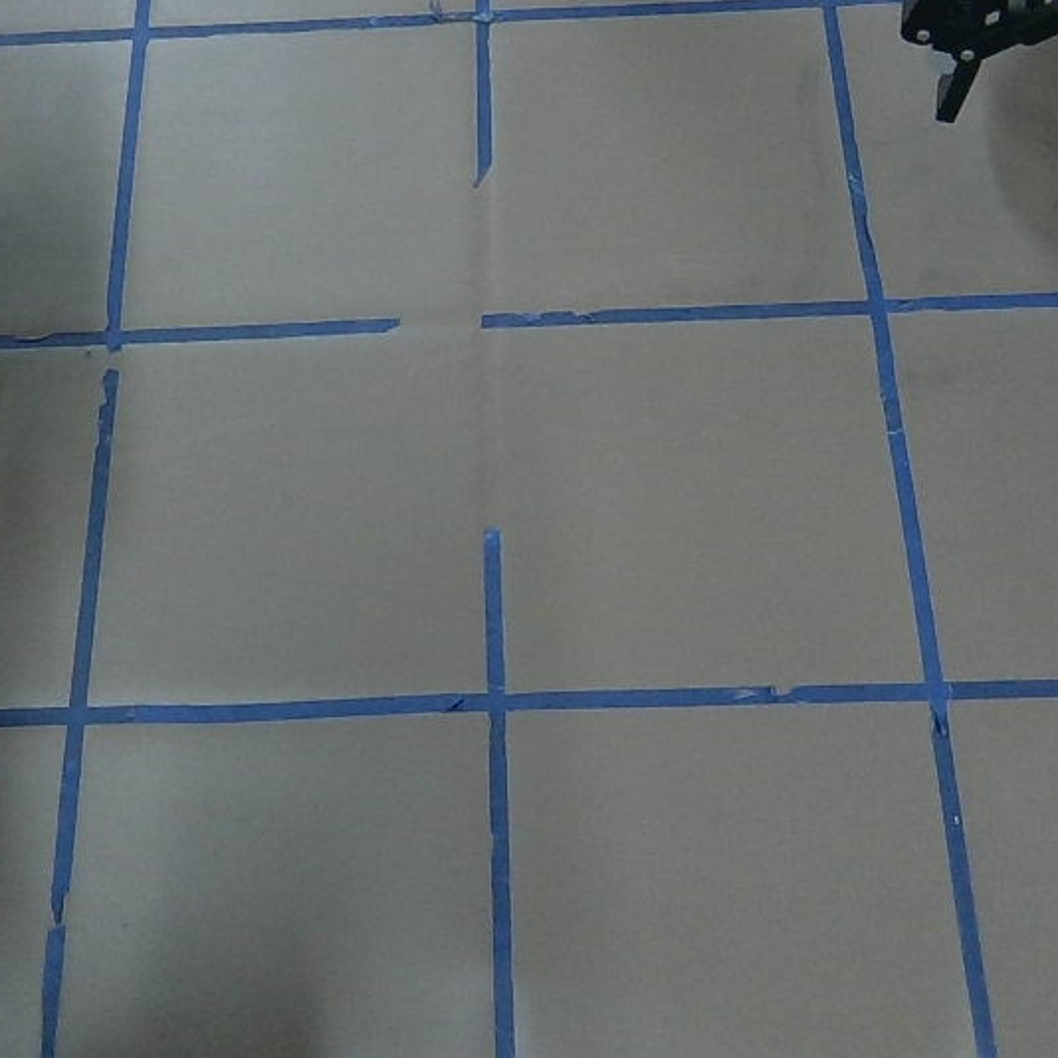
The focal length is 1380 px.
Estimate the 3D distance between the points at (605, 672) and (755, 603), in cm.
9.6
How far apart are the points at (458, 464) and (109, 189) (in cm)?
31.2
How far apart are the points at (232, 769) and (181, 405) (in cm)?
22.6
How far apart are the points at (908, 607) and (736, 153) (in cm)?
31.6
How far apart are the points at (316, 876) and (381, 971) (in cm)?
5.9
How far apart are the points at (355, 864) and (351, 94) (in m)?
0.502
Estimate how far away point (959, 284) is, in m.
0.875
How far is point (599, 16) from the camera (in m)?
0.981
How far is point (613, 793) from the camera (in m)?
0.763
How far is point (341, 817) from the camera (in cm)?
76.5
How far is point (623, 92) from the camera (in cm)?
94.9
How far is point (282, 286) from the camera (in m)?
0.901
